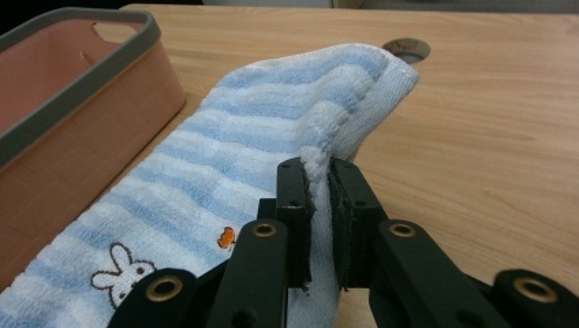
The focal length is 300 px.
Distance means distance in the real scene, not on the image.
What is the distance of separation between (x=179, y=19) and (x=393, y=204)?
1.485 feet

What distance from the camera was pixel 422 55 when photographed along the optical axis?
0.294m

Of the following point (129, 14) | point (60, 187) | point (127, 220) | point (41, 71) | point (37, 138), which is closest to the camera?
point (127, 220)

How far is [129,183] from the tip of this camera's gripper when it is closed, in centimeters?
8.4

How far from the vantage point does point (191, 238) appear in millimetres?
109

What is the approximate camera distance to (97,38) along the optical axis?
1.117 ft

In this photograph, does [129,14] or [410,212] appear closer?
[410,212]

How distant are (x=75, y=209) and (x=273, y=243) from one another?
0.249 m

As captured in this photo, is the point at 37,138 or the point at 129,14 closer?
the point at 37,138

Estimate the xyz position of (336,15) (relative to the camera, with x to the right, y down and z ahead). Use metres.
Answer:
(0.061, -0.190, 0.380)

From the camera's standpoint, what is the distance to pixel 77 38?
1.147ft

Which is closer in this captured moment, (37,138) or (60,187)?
(37,138)

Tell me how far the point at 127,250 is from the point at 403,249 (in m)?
0.092

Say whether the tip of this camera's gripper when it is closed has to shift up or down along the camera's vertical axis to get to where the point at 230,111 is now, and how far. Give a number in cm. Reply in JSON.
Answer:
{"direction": "up", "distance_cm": 3.7}

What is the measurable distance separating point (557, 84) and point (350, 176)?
0.255 m

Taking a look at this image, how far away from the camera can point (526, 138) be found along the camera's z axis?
21.1 centimetres

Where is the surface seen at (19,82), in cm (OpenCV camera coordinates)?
(-29.9, -9.0, 32.8)

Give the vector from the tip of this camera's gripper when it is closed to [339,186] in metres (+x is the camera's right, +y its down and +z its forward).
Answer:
(0.006, 0.000, -0.025)

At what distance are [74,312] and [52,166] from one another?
171 millimetres

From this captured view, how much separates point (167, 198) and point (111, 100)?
0.527ft

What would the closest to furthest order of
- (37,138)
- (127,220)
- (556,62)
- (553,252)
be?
(127,220) < (553,252) < (37,138) < (556,62)

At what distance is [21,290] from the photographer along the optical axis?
90mm

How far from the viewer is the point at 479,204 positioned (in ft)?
0.613

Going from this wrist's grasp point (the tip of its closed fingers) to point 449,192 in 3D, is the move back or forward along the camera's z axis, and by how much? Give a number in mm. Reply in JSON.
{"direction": "forward", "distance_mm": 84}

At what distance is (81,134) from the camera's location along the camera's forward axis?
0.226 metres

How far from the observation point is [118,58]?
233 millimetres

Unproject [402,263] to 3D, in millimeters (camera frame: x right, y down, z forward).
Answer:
(22, 19, 58)
